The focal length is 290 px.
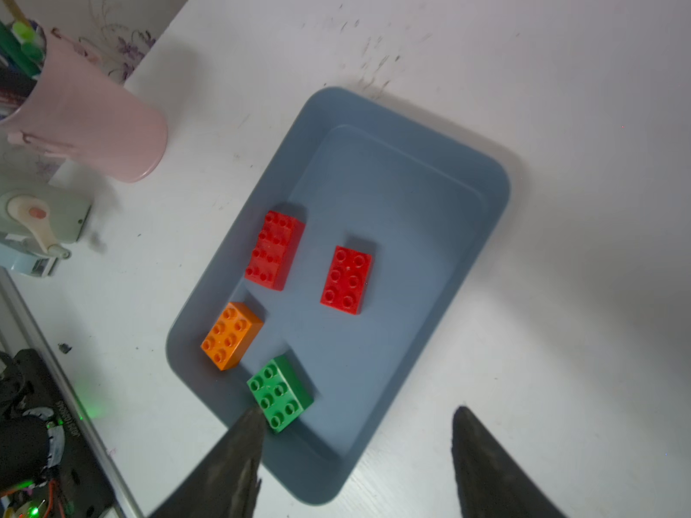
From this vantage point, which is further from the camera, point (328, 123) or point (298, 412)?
point (328, 123)

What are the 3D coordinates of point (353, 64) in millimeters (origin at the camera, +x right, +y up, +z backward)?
(8, 188, -300)

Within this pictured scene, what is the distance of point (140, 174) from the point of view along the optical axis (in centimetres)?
34.1

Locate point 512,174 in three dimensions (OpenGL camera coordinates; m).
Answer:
(0.142, 0.067, -0.243)

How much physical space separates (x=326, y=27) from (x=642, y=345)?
0.390 meters

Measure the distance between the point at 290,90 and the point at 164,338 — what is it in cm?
27.9

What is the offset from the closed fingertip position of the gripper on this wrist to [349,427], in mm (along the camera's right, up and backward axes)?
(1, -81, -148)

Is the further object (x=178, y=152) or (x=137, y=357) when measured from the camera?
(x=178, y=152)

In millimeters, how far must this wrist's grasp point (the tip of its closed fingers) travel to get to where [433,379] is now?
159

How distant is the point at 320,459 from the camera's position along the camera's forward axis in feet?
0.798

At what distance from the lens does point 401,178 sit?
0.265 meters

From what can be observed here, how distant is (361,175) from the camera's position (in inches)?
10.87

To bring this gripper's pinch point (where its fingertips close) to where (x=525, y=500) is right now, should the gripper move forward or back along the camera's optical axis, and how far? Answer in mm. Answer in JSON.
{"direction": "back", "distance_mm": 36}

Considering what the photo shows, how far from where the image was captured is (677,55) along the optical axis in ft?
0.739

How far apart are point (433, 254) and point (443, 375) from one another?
0.092 metres

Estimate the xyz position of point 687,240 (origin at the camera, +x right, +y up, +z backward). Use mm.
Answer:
(249, 12, -204)

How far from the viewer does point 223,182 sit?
317 mm

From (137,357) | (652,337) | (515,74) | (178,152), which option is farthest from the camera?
(178,152)

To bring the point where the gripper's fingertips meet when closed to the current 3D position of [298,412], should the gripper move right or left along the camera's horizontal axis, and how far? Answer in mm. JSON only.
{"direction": "left", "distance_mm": 41}

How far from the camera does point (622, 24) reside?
0.239 metres

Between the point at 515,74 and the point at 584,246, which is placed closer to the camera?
the point at 584,246

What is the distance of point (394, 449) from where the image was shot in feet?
0.764

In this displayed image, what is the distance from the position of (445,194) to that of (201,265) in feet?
0.827

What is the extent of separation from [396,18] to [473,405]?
0.347m

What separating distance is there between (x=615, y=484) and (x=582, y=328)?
0.097 metres

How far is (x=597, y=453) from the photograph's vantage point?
199 millimetres

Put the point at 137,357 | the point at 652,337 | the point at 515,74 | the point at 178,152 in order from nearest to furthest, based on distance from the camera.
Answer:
1. the point at 652,337
2. the point at 515,74
3. the point at 137,357
4. the point at 178,152
